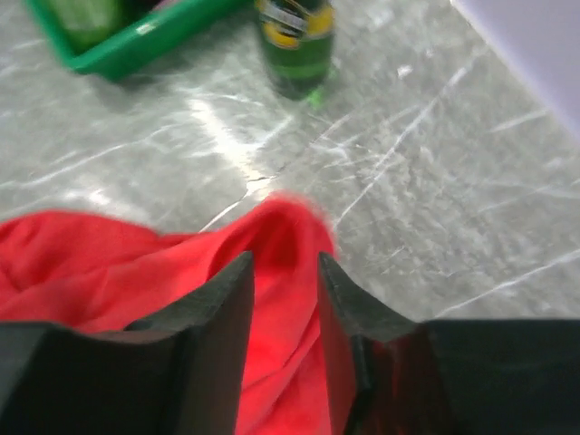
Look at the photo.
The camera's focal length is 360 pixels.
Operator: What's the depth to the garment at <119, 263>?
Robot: 33.3 centimeters.
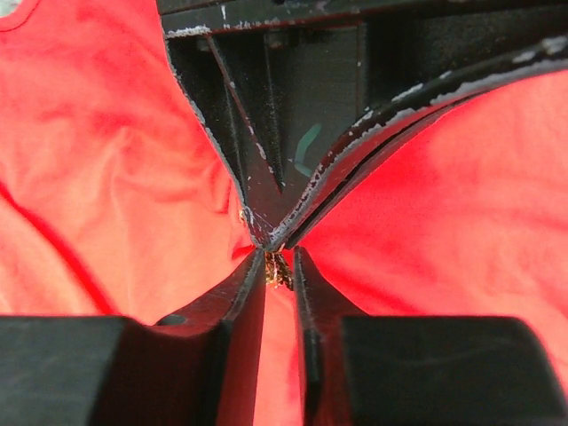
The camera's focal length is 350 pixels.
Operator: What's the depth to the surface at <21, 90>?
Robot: 19.0 centimeters.
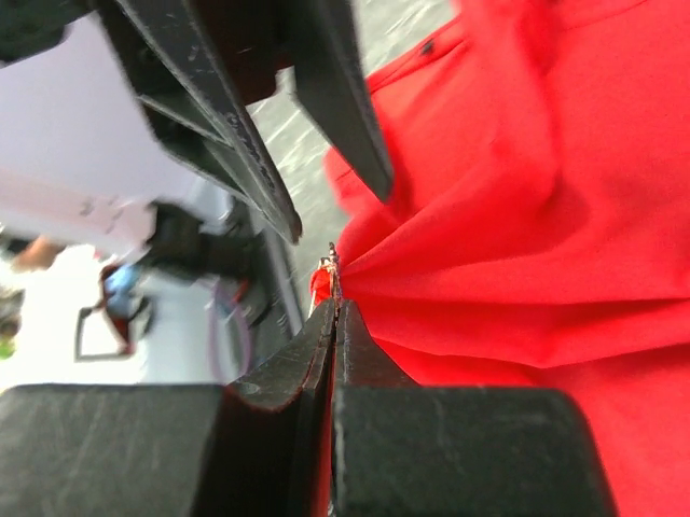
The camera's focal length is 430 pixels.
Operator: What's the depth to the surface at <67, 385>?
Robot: 3.5 centimeters.
